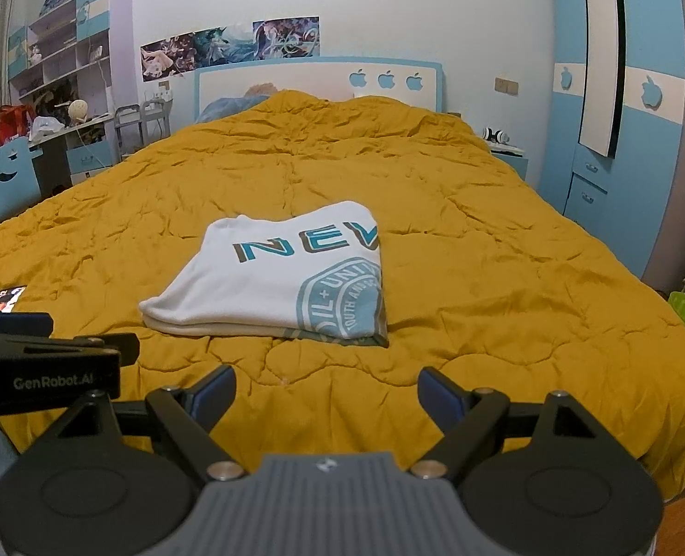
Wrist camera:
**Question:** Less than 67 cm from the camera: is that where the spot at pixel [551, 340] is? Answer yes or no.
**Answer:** Yes.

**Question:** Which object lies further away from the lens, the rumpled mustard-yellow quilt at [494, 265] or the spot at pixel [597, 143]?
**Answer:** The spot at pixel [597, 143].

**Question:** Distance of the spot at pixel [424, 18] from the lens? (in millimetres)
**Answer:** 1634 mm.

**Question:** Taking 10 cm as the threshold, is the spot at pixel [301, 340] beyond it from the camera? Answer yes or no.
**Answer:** Yes.

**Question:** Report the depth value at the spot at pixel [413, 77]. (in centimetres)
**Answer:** 181.1 cm.

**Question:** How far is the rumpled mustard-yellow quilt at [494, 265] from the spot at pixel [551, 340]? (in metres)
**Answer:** 0.171 m.

